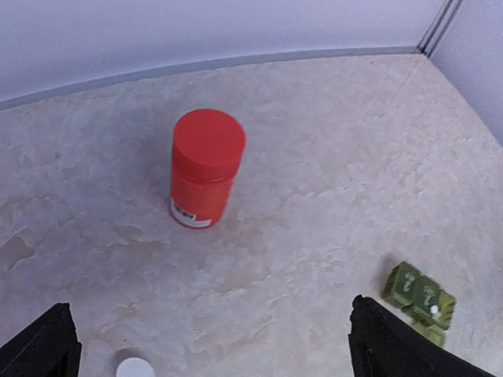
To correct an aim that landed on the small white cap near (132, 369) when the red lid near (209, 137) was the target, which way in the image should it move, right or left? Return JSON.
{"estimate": "right"}
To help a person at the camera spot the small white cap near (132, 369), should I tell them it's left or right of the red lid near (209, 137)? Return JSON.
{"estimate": "left"}
